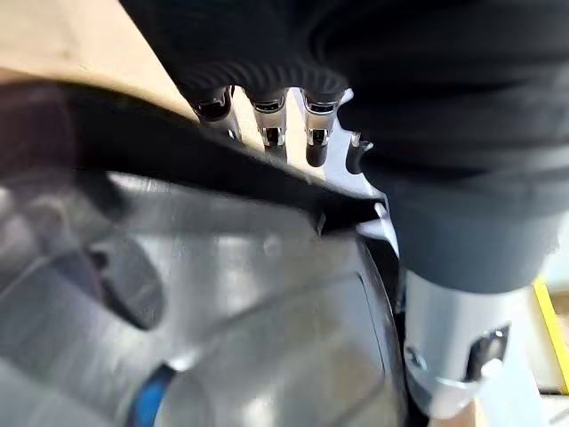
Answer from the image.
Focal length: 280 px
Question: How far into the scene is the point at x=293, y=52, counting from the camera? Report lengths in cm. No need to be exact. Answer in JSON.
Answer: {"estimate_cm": 6}

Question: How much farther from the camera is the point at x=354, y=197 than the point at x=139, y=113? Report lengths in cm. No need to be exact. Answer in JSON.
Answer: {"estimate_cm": 8}

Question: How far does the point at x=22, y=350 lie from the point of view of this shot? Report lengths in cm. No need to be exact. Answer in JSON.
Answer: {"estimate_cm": 9}

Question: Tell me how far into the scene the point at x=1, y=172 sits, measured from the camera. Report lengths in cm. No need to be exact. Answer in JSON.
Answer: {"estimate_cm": 10}

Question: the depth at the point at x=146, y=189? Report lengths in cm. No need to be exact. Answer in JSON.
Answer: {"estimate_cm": 13}

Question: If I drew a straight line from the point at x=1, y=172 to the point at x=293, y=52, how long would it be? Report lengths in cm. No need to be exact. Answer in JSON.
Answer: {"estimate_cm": 11}

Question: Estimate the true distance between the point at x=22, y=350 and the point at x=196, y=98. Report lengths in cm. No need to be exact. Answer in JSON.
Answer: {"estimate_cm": 10}

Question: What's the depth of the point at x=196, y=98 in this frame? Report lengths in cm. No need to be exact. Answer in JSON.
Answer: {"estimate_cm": 10}

